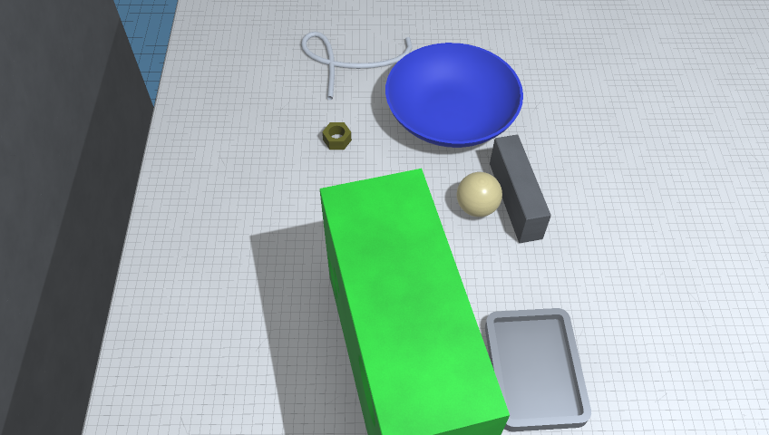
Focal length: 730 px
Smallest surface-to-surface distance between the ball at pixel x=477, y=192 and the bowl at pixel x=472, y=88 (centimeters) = 3.3
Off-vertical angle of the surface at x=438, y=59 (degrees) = 37
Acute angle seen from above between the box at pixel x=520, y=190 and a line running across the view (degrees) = 78
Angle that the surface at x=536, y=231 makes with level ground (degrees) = 90
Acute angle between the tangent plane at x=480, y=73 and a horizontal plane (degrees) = 42
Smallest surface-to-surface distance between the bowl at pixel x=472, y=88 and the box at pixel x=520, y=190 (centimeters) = 0.6
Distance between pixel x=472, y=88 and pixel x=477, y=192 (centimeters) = 16.8
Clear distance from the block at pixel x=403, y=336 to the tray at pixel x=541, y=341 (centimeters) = 2.6
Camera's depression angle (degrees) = 56
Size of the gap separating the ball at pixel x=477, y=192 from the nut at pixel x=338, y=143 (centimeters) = 12.7
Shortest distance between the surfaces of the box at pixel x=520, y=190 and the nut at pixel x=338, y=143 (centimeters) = 14.3
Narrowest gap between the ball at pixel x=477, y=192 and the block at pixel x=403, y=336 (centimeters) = 6.4
